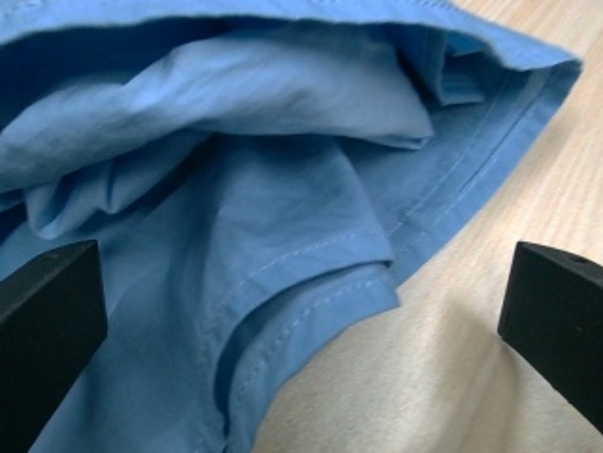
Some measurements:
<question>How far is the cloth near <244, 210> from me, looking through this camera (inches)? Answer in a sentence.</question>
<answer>In this image, the depth of the cloth near <244, 210> is roughly 3.1 in.</answer>
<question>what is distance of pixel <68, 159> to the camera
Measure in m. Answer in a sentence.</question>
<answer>Pixel <68, 159> sits 0.061 m from the camera.</answer>
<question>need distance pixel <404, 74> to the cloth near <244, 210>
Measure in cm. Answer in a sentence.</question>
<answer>A straight line from pixel <404, 74> to the cloth near <244, 210> would be 5.3 cm long.</answer>
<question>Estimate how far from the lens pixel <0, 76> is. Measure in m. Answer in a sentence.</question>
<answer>The camera is separated from pixel <0, 76> by 0.058 m.</answer>
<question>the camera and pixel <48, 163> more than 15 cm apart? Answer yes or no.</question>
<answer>no</answer>
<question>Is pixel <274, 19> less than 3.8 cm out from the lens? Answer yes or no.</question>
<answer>no</answer>
